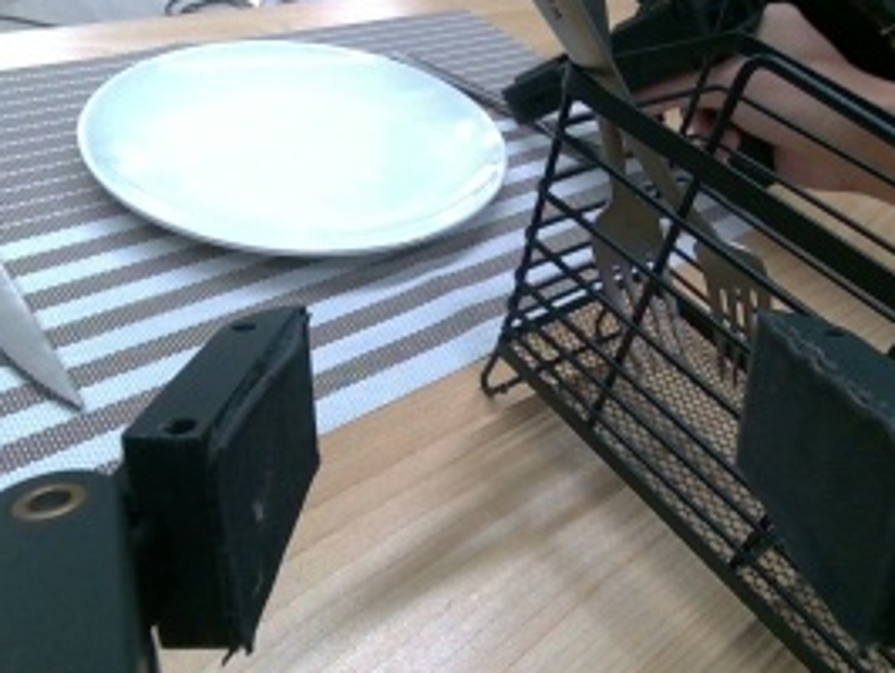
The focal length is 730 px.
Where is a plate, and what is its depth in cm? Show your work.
Position in the image: (284, 146)
Opposite edges: (82, 148), (503, 148)
Size in the image = 503 - 82 = 421 px
Actual size ≈ 19.4 cm
Depth = focal length · actual size / size in the image = 730 · 19.4 / 421 = 33.6 cm
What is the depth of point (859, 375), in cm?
8.4
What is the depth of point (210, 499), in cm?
7.1
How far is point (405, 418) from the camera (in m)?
0.261
